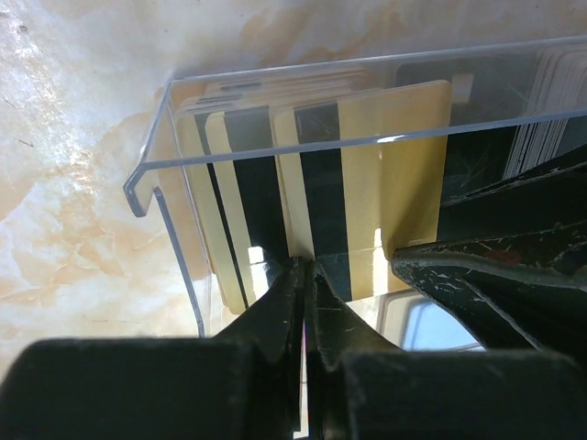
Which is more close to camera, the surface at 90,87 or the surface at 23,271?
The surface at 90,87, I think.
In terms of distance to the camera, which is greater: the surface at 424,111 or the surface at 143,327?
That would be the surface at 143,327.
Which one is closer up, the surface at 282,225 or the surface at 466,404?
The surface at 466,404 sits closer.
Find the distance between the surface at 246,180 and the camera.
12.3 cm.
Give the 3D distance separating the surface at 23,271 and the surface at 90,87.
9.0 cm
